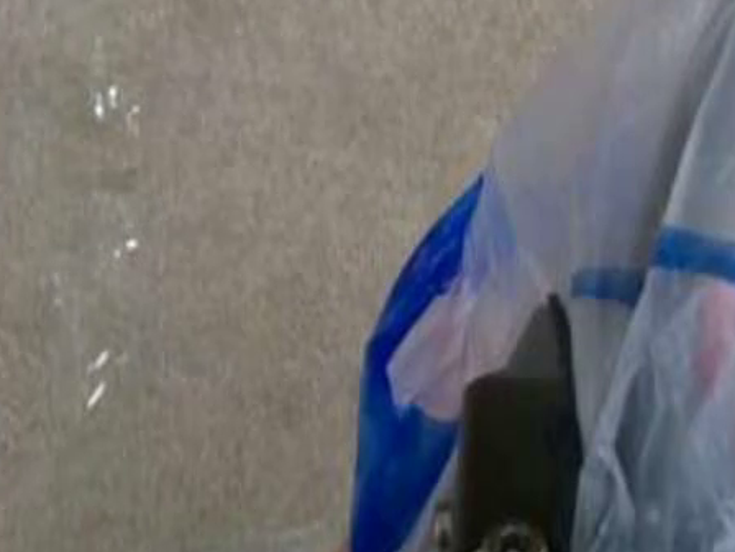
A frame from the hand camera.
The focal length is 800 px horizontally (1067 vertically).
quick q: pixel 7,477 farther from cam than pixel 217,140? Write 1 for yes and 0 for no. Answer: 0
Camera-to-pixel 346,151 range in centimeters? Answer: Roughly 51.7 cm.
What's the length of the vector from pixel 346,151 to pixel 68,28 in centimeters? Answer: Roughly 15.9 cm.
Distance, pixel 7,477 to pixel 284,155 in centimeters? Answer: Roughly 19.7 cm.
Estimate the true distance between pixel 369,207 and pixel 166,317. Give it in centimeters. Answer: Roughly 13.1 cm.
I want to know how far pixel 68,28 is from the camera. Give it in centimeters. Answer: Roughly 48.2 cm.
